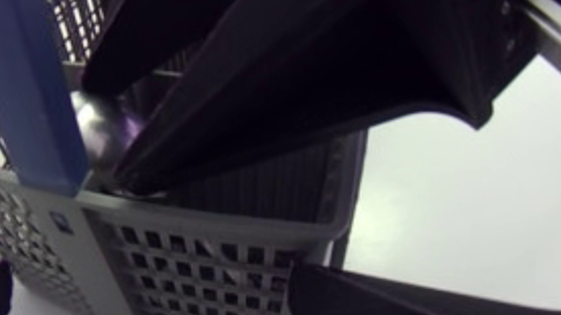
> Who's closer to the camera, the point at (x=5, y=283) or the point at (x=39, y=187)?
I'd say the point at (x=5, y=283).
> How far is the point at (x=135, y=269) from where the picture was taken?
The point at (x=135, y=269) sits about 0.139 metres away.
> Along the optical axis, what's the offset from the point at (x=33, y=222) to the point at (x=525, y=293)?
Something like 0.093 metres.
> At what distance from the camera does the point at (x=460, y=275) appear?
0.231 metres from the camera.
